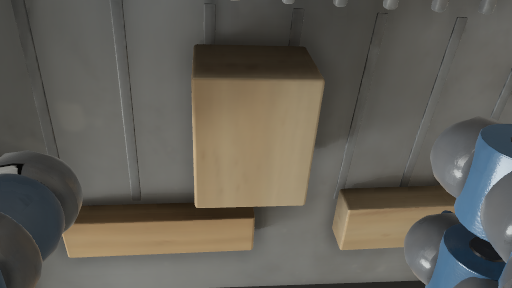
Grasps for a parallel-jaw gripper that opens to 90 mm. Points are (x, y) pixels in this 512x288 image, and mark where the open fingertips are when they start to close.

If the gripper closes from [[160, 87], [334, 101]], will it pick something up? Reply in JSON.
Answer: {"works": true}

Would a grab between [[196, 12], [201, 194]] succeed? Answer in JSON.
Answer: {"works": true}

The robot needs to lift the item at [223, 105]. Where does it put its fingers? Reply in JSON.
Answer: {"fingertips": [[161, 116], [331, 115]]}

